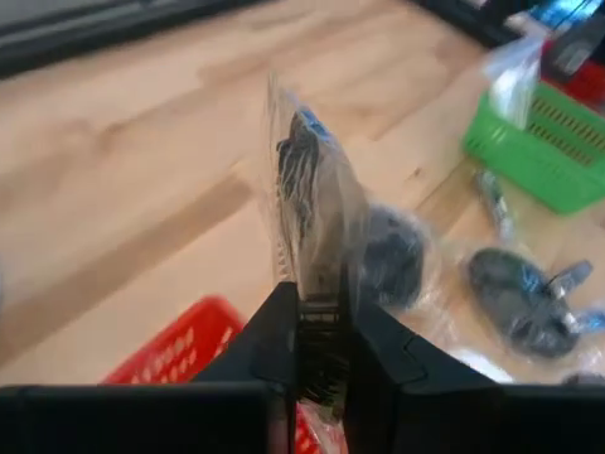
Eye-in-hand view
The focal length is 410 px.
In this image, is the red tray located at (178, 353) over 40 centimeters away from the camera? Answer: Nope.
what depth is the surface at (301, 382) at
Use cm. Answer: 8.8 centimeters.
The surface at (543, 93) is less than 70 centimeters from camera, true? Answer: Yep.
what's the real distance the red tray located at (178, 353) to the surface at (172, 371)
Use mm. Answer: 13 millimeters.
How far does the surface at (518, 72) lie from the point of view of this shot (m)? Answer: 0.425 meters.
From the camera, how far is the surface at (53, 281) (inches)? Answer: 9.9 inches.
